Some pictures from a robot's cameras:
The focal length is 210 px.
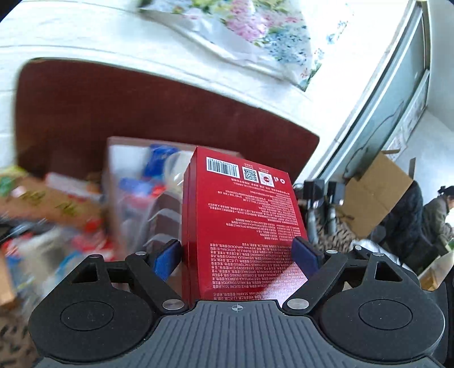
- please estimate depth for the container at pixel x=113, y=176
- About 10.1 inches.
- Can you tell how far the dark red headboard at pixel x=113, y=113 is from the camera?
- Its depth is about 11.7 inches.
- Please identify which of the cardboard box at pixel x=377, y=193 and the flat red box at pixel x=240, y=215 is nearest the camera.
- It's the flat red box.
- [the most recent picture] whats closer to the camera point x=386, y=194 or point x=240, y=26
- The nearer one is point x=240, y=26.
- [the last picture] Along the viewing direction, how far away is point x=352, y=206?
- Somewhere near 51.3 inches.
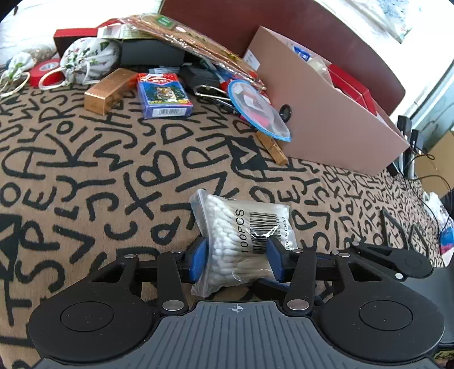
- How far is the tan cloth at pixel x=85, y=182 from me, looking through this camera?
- Somewhere near 5.7 inches.
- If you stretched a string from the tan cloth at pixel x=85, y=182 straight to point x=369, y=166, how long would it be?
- It comes to 17.7 inches.
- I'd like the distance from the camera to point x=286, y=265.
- Estimated at 3.9 inches.
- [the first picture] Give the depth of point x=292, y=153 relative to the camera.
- Maybe 26.7 inches.
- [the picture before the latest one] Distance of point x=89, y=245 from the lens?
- Maybe 9.0 inches.
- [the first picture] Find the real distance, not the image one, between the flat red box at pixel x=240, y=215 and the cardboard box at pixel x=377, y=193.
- 55.1 inches or so.
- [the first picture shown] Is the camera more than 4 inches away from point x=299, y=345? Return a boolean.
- false
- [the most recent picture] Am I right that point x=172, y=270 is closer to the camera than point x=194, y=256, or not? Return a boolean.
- true
